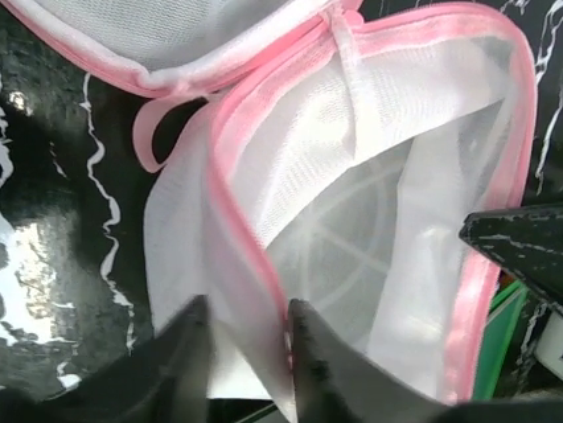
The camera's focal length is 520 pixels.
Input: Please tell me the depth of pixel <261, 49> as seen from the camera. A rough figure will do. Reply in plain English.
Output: It's roughly 18 cm from the lens.
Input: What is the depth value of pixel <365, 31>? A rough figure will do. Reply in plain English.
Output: Roughly 19 cm from the viewpoint.
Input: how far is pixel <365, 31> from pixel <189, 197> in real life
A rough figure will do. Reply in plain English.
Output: Somewhere around 9 cm.
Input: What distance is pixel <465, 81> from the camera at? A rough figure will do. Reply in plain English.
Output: I'd estimate 20 cm.
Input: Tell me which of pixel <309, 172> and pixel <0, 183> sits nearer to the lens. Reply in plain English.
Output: That's pixel <0, 183>.
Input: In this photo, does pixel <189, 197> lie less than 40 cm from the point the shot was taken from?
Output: yes
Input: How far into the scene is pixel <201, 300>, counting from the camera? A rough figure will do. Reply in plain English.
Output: It's 13 cm away.
